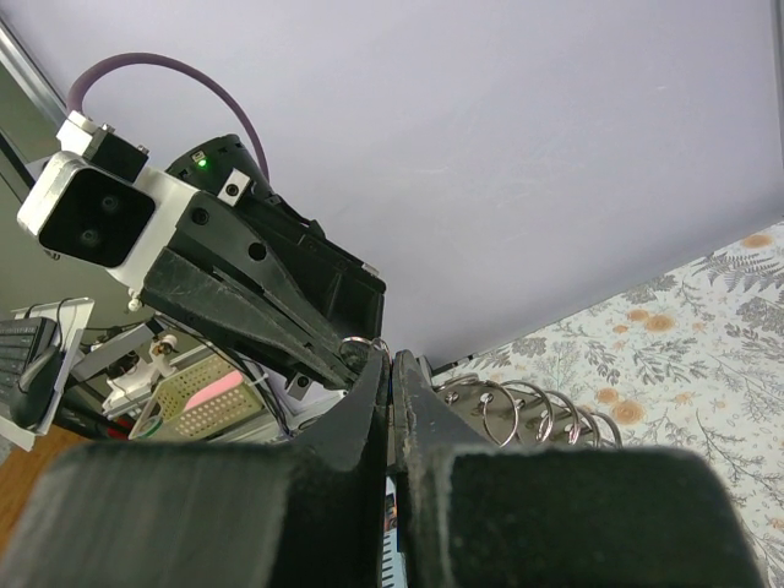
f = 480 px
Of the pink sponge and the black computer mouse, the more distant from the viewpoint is the pink sponge.
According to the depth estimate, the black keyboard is 71.3 cm from the camera.
